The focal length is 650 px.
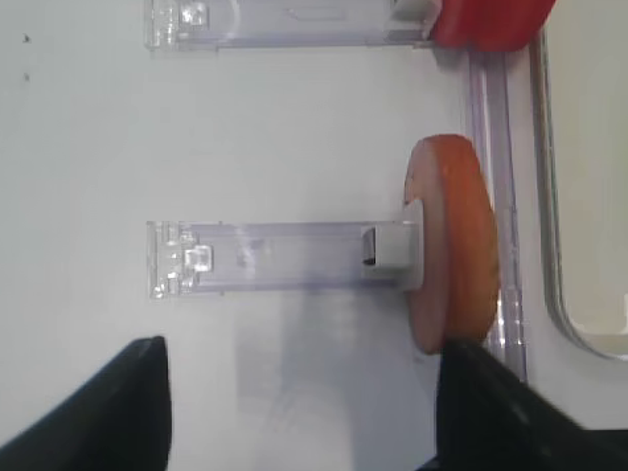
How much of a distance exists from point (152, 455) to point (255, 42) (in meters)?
0.268

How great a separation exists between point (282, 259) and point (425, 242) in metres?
0.085

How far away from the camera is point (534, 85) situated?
13.49 inches

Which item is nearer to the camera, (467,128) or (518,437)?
(518,437)

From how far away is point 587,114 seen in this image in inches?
13.62

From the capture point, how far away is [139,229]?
0.325 metres

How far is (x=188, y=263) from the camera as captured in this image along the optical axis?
325mm

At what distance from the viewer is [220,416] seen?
32.0 cm

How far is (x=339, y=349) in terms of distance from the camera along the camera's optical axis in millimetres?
326

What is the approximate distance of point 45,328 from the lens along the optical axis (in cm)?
31.8

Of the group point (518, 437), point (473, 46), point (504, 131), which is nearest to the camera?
point (518, 437)

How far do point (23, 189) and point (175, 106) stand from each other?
8.7 centimetres

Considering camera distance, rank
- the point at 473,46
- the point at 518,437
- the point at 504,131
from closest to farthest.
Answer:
the point at 518,437 → the point at 473,46 → the point at 504,131

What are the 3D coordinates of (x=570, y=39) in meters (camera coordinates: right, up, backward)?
(0.137, 0.105, -0.349)

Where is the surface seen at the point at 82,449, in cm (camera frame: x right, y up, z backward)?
(-2.8, -2.6, -7.9)

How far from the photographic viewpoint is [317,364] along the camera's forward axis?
0.325 metres

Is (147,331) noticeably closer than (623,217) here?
Yes

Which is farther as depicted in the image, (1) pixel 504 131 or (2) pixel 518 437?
(1) pixel 504 131

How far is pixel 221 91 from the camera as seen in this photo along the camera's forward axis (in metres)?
0.334

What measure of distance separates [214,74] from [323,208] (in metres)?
0.090

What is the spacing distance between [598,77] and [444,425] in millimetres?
290

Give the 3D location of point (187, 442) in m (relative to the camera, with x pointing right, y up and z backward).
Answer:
(-0.062, -0.100, -0.318)

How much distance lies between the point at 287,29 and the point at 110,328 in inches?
7.02
